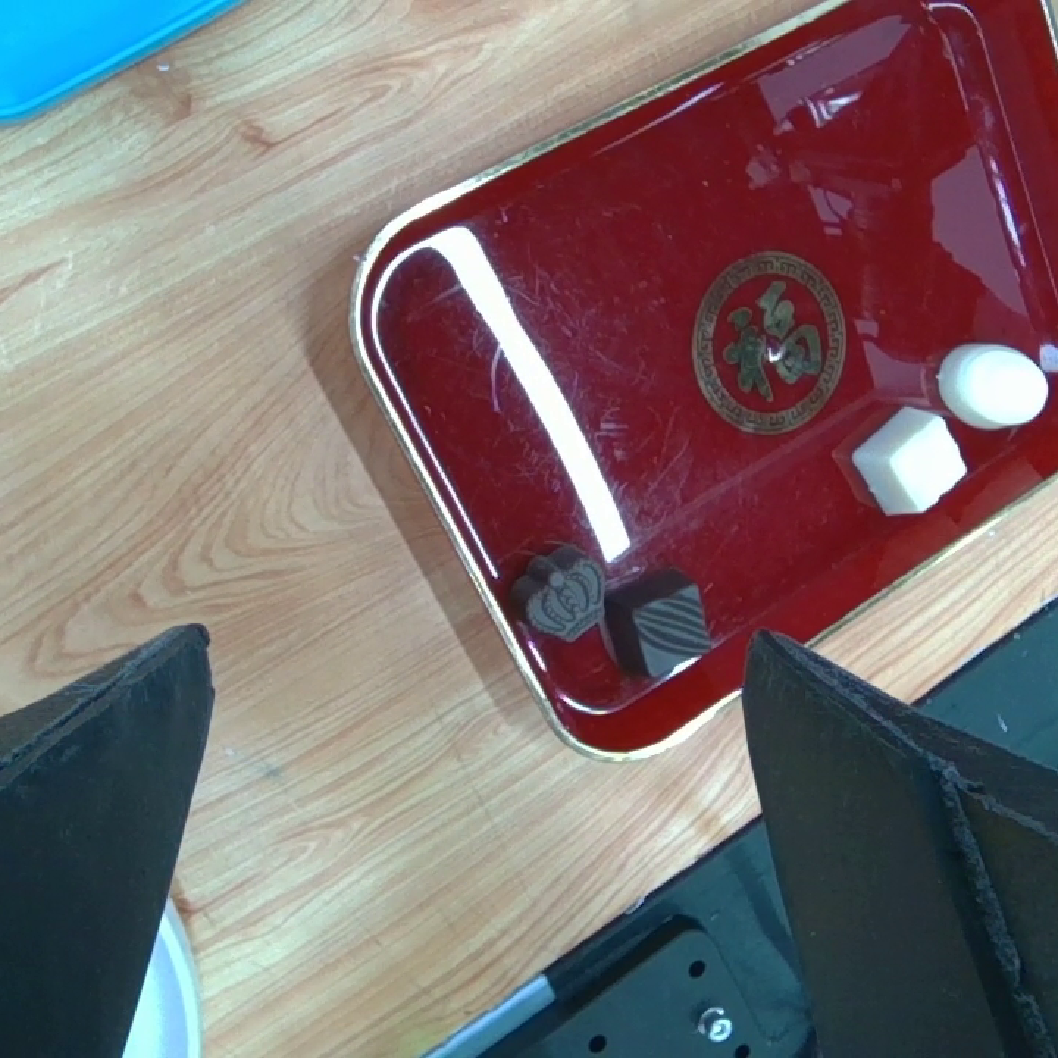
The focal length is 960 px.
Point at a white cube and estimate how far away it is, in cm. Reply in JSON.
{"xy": [910, 462], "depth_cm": 29.7}
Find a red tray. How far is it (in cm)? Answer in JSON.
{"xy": [588, 287], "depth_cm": 27.2}
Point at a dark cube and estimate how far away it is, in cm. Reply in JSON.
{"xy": [654, 623], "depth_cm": 27.8}
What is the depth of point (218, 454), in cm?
25.0
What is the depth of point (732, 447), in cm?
29.5
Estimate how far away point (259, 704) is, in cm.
26.3
